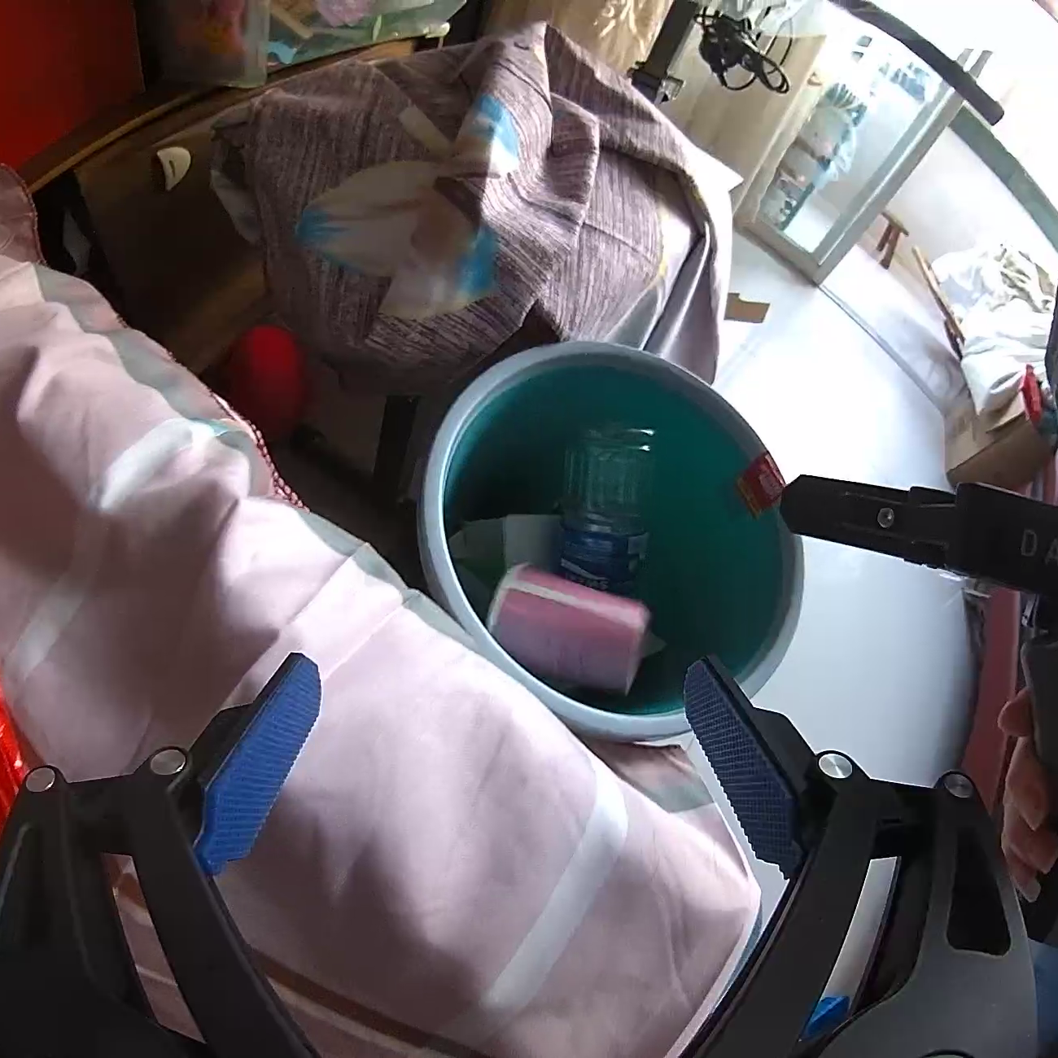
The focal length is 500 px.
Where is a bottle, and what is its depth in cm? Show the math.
Pixel: (610, 465)
Endpoints: (562, 507), (644, 511)
Apparent span = sqrt((644 - 562)^2 + (511 - 507)^2) = 82 px
True span: about 5.6 cm
Depth = focal length * true span / apparent span = 500 * 5.6 / 82 = 34.1 cm
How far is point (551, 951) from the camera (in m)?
0.116
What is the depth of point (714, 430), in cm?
31.6
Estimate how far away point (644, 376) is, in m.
0.309
